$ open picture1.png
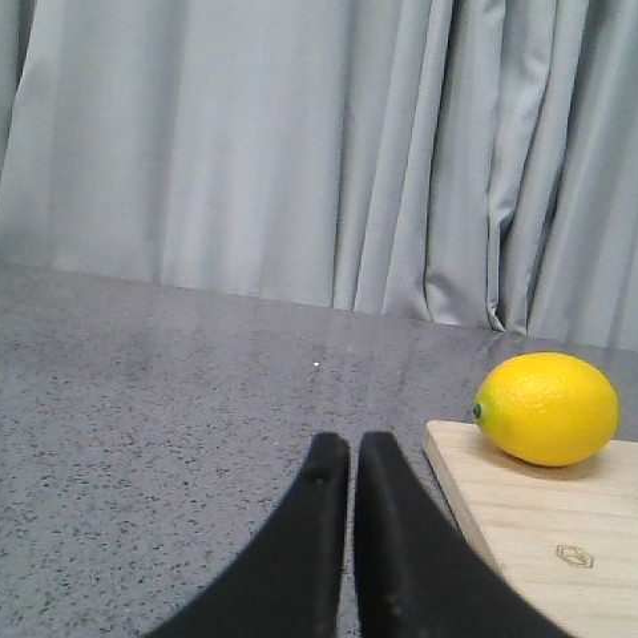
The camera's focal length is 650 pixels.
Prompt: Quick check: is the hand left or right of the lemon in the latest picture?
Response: left

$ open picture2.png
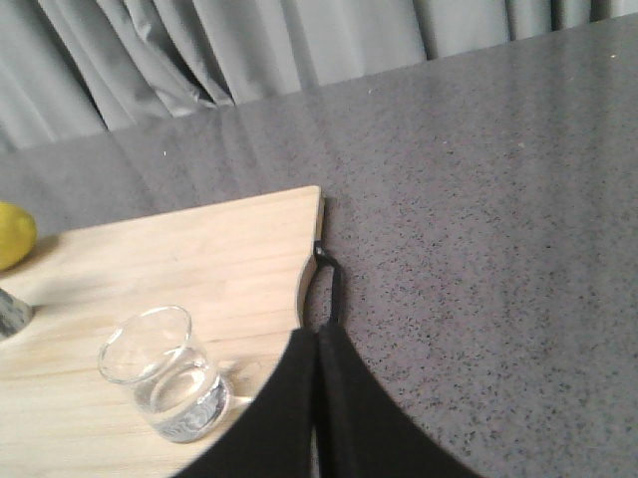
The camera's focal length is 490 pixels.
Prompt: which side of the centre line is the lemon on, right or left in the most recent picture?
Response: left

